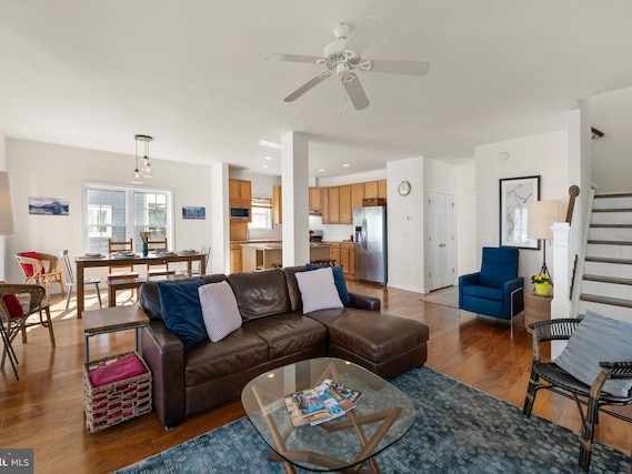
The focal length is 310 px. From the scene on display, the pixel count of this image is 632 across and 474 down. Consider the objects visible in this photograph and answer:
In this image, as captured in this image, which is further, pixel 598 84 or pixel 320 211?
pixel 320 211

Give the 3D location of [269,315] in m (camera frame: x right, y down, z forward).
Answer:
(-0.46, 0.78, 3.02)

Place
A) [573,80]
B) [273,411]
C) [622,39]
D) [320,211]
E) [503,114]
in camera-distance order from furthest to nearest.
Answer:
[320,211], [503,114], [573,80], [622,39], [273,411]

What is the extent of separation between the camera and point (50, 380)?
255 cm

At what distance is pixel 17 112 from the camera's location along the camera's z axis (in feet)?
12.5

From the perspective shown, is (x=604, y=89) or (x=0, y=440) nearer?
(x=0, y=440)

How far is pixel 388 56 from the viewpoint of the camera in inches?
99.3

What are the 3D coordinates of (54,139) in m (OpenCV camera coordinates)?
(-4.29, -1.61, 4.98)

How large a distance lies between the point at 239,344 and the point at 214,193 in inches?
213

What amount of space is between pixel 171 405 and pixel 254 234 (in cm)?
642

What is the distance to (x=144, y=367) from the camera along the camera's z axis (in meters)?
2.19

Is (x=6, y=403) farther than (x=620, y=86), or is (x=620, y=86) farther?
(x=620, y=86)

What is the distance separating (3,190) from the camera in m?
2.44

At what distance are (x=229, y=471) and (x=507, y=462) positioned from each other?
1538mm

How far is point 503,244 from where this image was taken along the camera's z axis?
16.2 ft

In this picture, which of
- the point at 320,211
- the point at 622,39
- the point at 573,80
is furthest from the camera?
the point at 320,211

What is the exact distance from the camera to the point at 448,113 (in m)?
3.77

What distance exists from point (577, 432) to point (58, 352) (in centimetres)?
443

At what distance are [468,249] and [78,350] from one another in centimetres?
697

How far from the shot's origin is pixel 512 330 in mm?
3848

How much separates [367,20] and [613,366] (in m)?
2.21

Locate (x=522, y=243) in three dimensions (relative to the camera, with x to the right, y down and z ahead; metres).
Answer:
(3.17, 0.10, 4.74)

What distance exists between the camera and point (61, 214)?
5.43m
